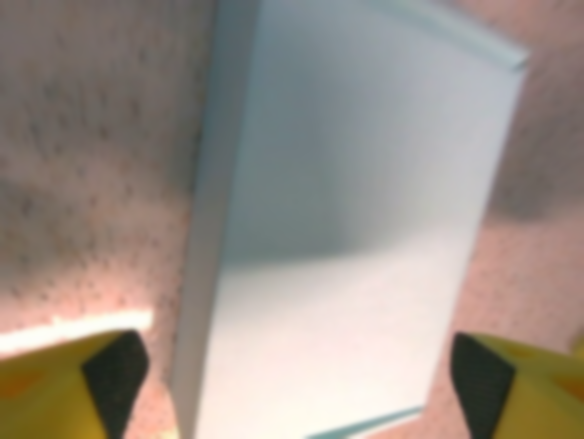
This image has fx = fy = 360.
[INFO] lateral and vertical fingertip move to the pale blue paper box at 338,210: Right by 1.2 centimetres, up by 2.6 centimetres
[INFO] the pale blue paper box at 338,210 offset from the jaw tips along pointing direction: 2.9 centimetres
